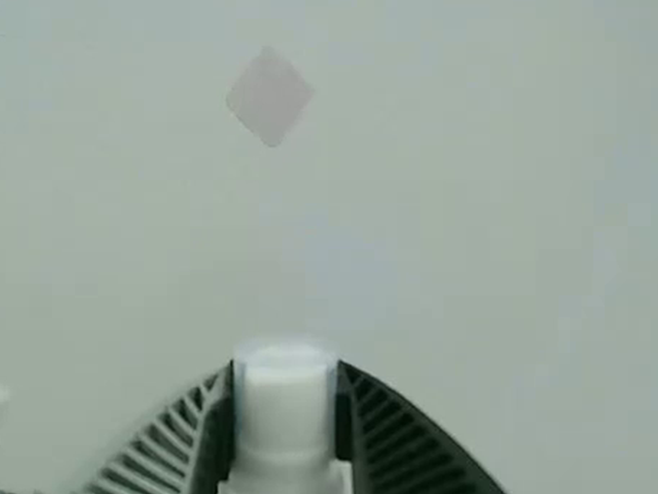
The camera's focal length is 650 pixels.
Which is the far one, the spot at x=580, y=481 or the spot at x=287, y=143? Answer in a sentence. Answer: The spot at x=580, y=481 is the more distant one.
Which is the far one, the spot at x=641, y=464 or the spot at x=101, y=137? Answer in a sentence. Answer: The spot at x=641, y=464 is the more distant one.
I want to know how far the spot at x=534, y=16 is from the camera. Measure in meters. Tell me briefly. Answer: Depth: 0.51 m.
